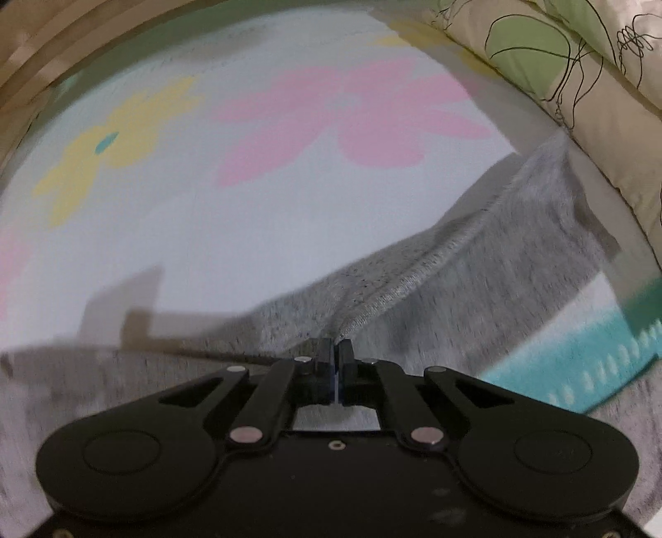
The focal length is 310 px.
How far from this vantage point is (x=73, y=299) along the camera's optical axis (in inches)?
8.10

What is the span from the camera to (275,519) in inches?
1.48

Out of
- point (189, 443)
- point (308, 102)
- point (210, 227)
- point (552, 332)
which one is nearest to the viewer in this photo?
point (189, 443)

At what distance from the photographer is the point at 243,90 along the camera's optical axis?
1.002ft

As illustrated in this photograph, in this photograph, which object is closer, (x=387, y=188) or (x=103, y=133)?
(x=387, y=188)

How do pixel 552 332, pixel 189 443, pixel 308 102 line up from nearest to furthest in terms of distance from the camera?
pixel 189 443
pixel 552 332
pixel 308 102

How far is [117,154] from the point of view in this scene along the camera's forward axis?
0.929 feet

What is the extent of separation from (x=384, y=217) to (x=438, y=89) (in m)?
0.204

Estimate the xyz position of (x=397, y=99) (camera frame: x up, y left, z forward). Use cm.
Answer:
(19.6, -6.2, 27.8)

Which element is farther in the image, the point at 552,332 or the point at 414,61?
the point at 414,61

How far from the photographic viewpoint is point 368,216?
0.218m

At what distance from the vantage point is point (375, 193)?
22.7 centimetres

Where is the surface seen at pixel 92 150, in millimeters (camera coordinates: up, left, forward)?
(191, 344, 300)

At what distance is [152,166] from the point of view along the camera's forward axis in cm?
26.2

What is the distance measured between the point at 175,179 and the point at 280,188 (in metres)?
0.110

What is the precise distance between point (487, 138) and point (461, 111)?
45 mm

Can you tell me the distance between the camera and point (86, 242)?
0.757 ft

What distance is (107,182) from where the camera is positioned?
263 mm

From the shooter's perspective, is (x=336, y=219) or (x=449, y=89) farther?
(x=449, y=89)

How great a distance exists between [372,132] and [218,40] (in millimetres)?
421

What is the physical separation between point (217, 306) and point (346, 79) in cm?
28.7

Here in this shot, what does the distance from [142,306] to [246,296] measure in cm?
8.6

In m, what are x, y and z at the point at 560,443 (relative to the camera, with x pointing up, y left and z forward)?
(-0.034, -0.048, 0.047)
